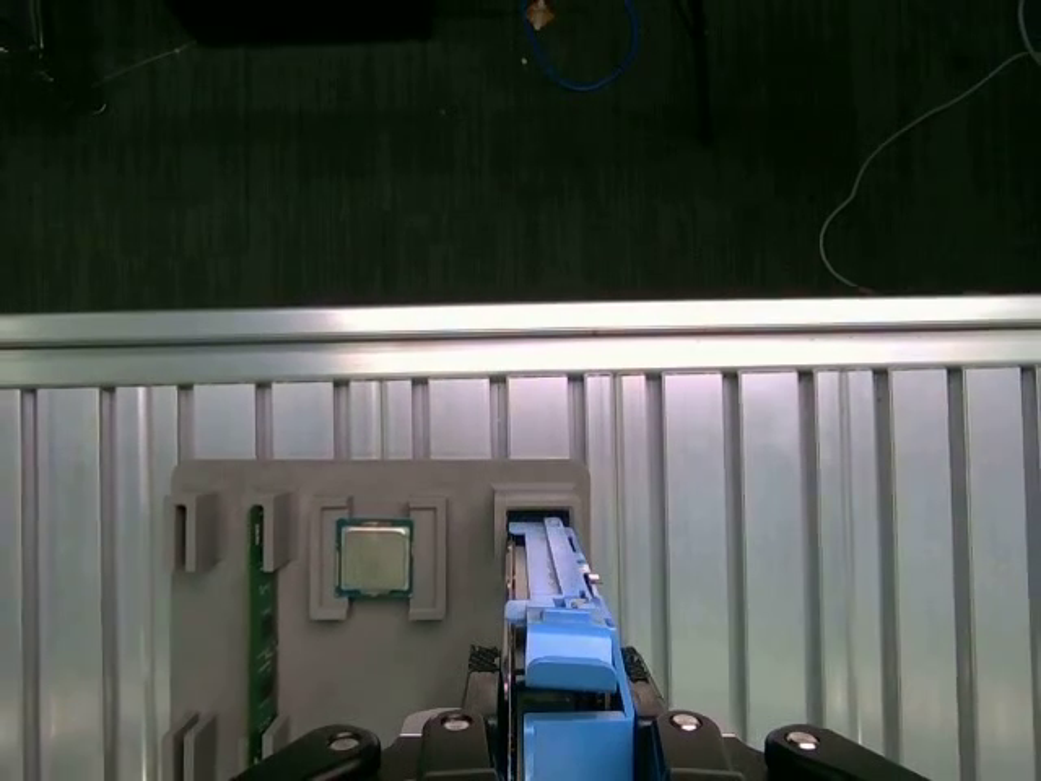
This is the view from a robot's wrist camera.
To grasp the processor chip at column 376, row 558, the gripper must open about 3.5 centimeters.
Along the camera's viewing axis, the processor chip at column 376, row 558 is 30.4 centimeters out.
